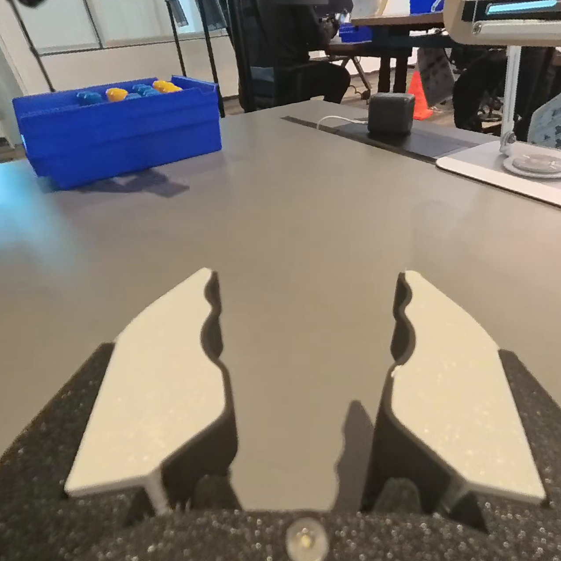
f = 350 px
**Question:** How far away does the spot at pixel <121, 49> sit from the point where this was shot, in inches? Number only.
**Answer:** 177.8

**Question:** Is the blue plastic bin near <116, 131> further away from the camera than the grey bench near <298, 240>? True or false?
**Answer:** True

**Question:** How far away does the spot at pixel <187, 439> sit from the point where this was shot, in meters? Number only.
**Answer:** 0.067

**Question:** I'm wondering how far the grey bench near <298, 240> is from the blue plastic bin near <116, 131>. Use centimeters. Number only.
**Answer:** 36.0

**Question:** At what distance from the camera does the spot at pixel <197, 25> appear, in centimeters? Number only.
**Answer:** 473.8

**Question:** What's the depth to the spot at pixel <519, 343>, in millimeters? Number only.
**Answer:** 225

